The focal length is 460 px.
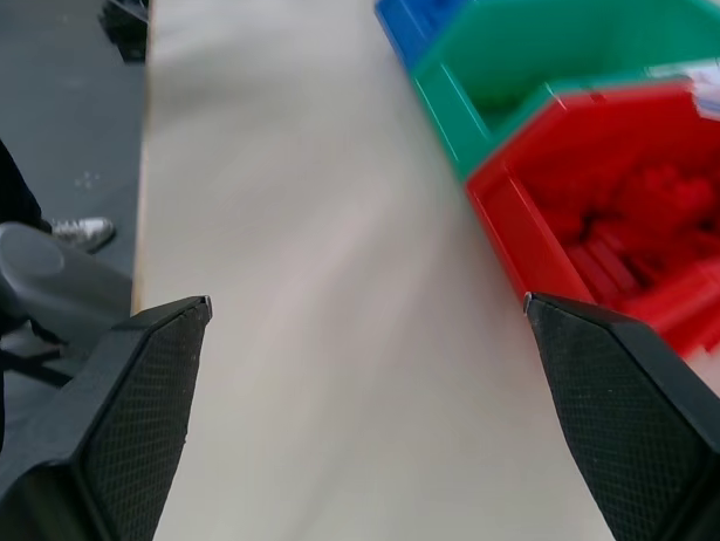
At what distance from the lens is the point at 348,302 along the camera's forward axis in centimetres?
24.8

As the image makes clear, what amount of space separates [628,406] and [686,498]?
13mm

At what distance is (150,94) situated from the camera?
37.9 centimetres

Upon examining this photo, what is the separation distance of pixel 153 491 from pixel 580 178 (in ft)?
0.805

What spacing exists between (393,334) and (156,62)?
1.137 ft

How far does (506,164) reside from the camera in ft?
0.788

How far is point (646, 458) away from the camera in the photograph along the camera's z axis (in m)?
0.065

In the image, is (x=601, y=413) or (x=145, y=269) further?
(x=145, y=269)

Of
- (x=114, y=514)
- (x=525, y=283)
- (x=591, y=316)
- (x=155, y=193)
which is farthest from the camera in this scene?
(x=155, y=193)

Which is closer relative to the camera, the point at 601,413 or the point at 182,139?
the point at 601,413

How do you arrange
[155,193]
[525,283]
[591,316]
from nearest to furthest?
[591,316]
[525,283]
[155,193]

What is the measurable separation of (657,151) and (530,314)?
8.23 inches

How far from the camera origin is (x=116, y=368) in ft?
0.210

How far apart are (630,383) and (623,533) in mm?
22

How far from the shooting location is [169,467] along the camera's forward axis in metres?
0.074

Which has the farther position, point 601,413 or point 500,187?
point 500,187

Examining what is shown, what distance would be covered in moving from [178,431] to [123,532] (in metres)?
0.020

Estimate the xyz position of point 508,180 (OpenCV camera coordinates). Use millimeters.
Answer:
(76, -46, 238)

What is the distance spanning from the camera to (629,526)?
68 mm

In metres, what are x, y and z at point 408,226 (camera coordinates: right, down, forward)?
(0.029, -0.027, 0.280)

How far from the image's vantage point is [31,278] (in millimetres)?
400

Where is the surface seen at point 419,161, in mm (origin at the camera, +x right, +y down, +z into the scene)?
(41, -75, 319)

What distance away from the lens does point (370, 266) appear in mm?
263
